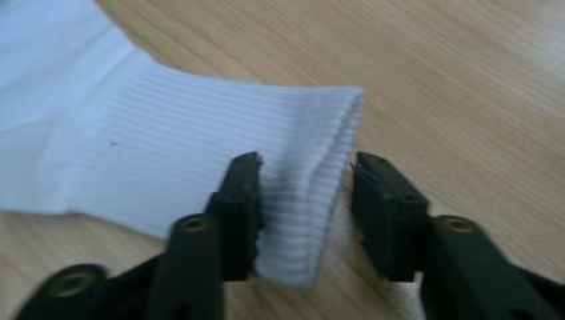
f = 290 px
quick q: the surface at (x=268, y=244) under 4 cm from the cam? nope
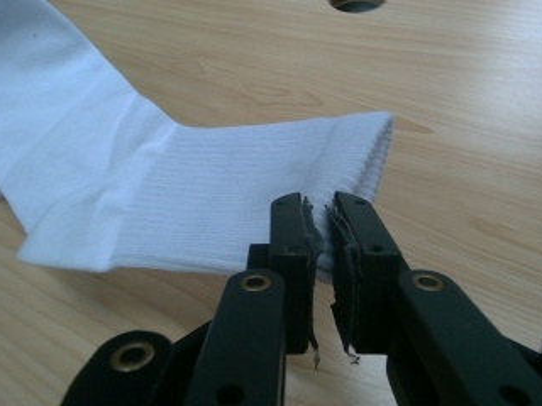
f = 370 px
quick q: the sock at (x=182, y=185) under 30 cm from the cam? yep
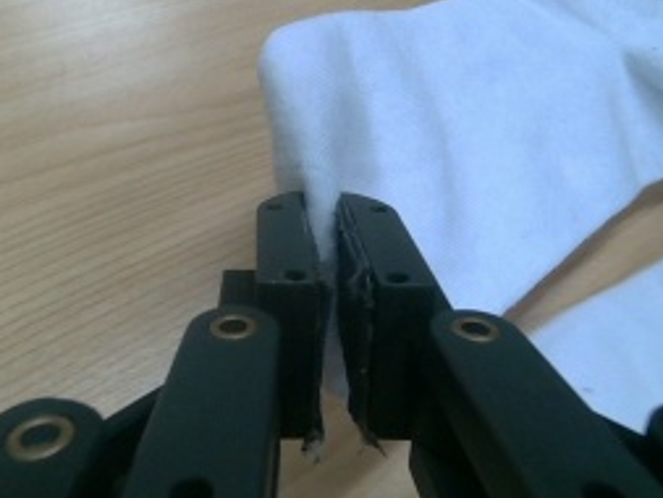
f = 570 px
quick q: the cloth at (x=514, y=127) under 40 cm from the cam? yep
